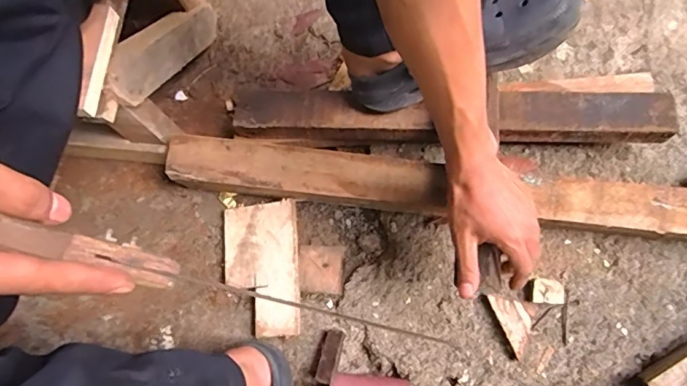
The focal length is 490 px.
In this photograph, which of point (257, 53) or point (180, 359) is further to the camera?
point (257, 53)

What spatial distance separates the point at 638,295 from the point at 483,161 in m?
0.342

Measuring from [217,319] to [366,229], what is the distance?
0.769 ft

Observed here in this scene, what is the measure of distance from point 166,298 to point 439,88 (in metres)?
0.472

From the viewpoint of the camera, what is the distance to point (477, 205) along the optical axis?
0.468m

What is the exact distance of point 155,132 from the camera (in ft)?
2.142

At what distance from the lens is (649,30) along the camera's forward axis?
2.379 ft

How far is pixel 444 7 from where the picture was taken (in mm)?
344

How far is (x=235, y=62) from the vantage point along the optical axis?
0.777 meters

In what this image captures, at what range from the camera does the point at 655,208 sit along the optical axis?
57.5 cm

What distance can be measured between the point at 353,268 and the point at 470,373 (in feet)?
0.665

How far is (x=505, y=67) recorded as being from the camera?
21.64 inches

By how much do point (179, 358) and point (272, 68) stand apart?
18.32 inches

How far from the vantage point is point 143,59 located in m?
0.584

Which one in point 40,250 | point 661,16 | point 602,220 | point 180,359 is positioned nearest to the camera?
point 40,250

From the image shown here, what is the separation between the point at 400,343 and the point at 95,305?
1.359 feet

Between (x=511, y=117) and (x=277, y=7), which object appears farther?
(x=277, y=7)

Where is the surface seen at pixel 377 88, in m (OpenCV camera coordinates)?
(0.042, -0.125, 0.597)

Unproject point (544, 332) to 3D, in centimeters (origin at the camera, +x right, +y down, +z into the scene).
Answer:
(26.0, 18.1, 61.9)

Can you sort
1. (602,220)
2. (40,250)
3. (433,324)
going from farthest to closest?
1. (433,324)
2. (602,220)
3. (40,250)

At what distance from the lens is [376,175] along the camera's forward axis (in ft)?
2.008

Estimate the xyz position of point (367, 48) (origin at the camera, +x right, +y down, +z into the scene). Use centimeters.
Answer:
(2.7, -15.3, 53.1)

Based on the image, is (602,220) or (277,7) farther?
(277,7)
